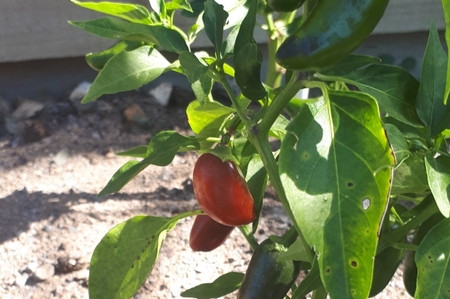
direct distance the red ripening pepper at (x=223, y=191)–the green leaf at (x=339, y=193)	10.8 centimetres
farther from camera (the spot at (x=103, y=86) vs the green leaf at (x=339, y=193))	The spot at (x=103, y=86)
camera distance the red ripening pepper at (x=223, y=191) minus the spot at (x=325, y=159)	8.9 centimetres
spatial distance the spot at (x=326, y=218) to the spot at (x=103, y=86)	14.9 centimetres
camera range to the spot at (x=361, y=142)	36.9 centimetres
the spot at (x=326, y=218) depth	36.0 centimetres
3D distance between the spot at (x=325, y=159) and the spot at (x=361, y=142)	1.8 centimetres
